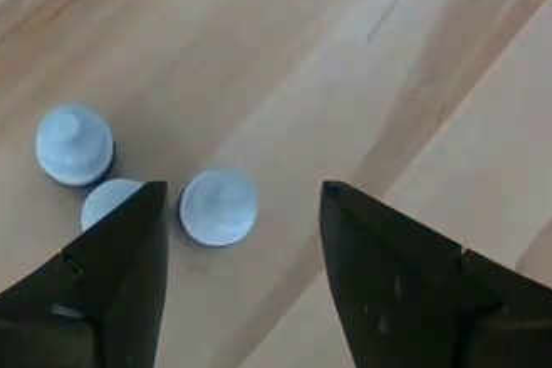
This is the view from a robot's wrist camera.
I'm about to grab the white cap @ (218, 199). How wide is it in millimeters? Answer in a sentence.
Answer: A gripper closing on the white cap @ (218, 199) needs an opening of about 18 mm.
What's the distance to the white cap @ (218, 199) from the camera position in millimeters? Answer in a sentence.
Answer: In camera coordinates, the white cap @ (218, 199) has a depth of 120 mm.
Along the viewing direction, how far away is the small bottle @ (111, 189) in millimeters? Answer in a sentence.
Answer: The z-distance from the camera to the small bottle @ (111, 189) is 124 mm.
The white cap @ (218, 199) is how far from the small bottle @ (111, 189) in millimeters? Answer in a sentence.
Answer: From the small bottle @ (111, 189) to the white cap @ (218, 199) it is 25 mm.
